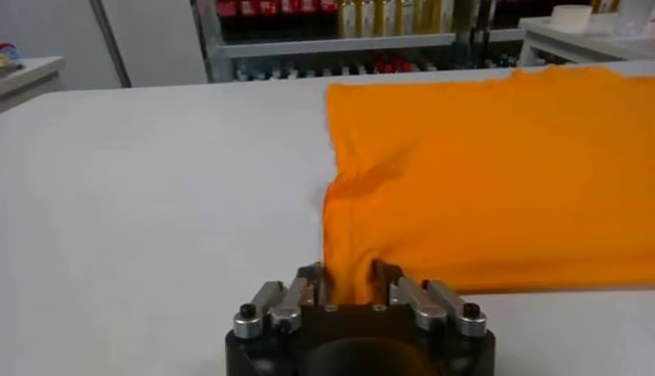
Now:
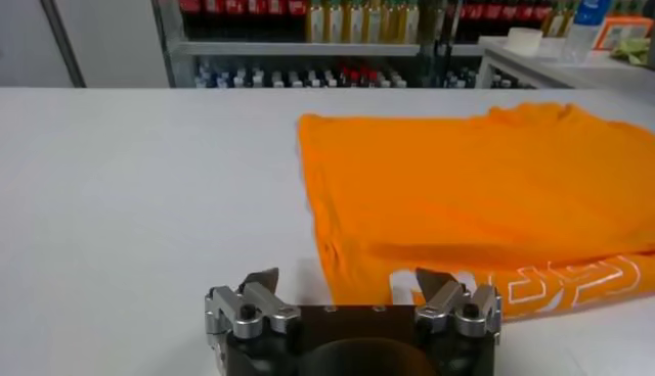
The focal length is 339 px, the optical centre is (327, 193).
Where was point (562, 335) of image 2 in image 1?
[609, 298]
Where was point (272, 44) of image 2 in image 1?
[305, 42]
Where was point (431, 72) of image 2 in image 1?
[468, 61]
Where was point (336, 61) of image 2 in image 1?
[370, 57]
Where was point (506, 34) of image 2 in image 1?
[549, 13]
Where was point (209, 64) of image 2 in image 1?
[245, 67]
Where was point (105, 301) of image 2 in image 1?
[152, 264]
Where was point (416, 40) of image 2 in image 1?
[451, 28]
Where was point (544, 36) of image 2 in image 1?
[595, 12]
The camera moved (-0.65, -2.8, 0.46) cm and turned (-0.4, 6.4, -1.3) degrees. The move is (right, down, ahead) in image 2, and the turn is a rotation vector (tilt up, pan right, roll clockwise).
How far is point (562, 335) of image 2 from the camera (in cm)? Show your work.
Same point in image 1: (609, 298)
Lens distortion: small
Corrected for the turn = (609, 298) rotated by (0.4, -6.4, 1.3) degrees = (548, 293)
Shift in y = 293 - 335 = -42 px
Pixels from centre = 293 - 193 = 100 px
Depth = (focal length × move down - pixels from centre × move ahead) / shift = (339 × (-2.8) - 100 × 0.46) / (-42) = (-949.2 - 46) / (-42) = -995.2 / (-42) = 23.7 cm
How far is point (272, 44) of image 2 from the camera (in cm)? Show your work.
Same point in image 1: (305, 42)
Lens distortion: small
Corrected for the turn = (305, 42) rotated by (0.4, -6.4, 1.3) degrees = (270, 36)
Shift in y = 36 - 44 = -8 px, too small to triangulate
Estimated depth ≈ 118.1 cm
